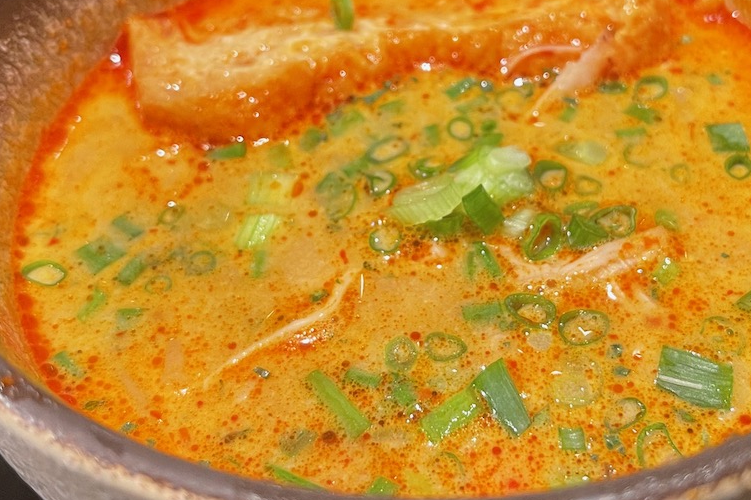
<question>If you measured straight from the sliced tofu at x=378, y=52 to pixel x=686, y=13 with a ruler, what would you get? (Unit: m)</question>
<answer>0.047 m</answer>
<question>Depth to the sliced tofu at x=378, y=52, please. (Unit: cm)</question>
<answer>21.3 cm</answer>
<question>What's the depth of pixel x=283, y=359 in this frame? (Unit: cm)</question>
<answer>17.8 cm</answer>
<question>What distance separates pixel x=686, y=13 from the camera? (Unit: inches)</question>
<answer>8.8 in</answer>
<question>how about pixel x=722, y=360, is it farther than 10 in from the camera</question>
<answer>no</answer>
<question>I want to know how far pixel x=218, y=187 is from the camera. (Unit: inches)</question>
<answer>7.9 in</answer>
